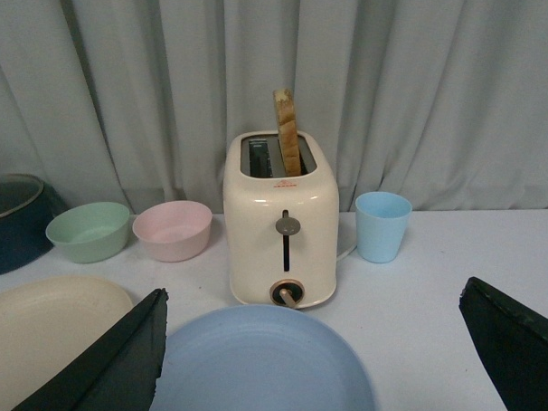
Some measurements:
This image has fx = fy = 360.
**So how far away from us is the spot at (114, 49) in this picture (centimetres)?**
Close to 48.6 cm.

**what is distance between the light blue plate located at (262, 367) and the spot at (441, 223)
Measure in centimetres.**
It's about 40.4 cm.

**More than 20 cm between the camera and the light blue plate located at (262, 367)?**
yep

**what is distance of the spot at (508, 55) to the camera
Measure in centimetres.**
48.4 cm or so.

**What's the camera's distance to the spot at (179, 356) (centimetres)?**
The depth is 36.8 cm.

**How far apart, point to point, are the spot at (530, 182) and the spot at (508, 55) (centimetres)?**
~22.7 cm

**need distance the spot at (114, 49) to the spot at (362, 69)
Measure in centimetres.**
Close to 34.0 cm.

